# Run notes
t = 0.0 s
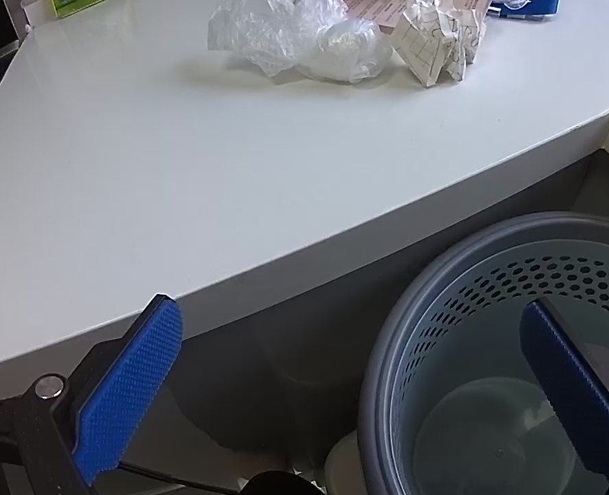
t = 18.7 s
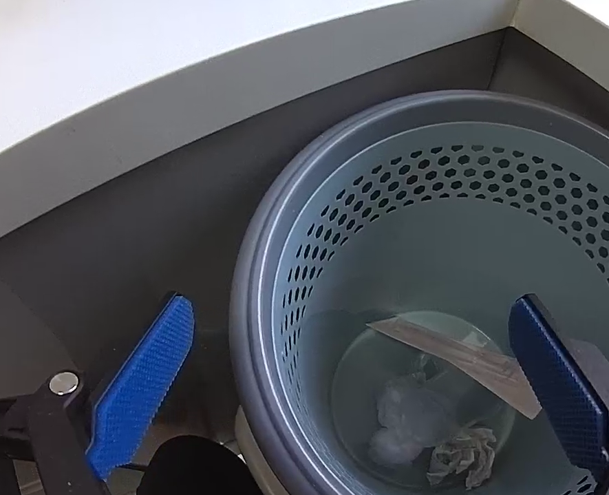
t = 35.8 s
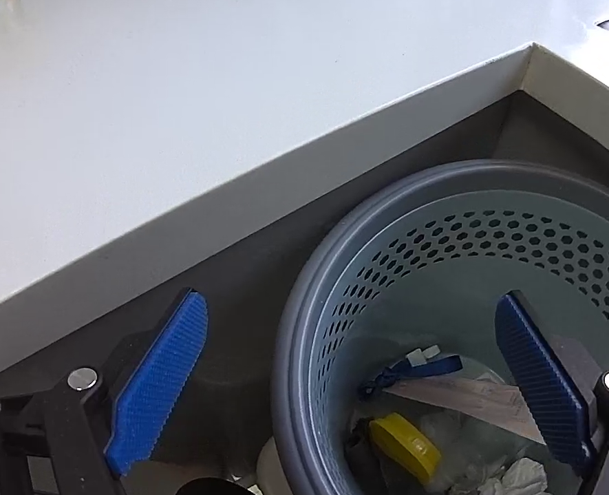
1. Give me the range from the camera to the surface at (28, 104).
about 187mm
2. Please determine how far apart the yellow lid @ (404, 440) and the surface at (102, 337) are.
about 238mm
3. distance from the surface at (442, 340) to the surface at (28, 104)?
about 386mm
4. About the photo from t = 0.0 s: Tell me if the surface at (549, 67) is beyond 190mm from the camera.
yes
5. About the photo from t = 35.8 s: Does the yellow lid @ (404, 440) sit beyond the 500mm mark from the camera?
no
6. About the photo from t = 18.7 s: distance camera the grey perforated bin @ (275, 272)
about 189mm
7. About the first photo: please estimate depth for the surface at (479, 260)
about 261mm
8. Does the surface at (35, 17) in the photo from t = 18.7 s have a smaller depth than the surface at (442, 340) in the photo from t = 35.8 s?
yes
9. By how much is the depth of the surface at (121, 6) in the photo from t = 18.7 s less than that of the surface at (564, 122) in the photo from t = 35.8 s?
62mm
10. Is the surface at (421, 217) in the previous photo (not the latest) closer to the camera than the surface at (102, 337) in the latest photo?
no
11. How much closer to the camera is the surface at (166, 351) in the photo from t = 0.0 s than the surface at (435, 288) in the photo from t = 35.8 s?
217mm
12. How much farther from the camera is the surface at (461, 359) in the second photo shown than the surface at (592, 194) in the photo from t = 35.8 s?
112mm
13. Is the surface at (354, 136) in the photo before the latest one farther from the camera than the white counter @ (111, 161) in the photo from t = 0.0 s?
no
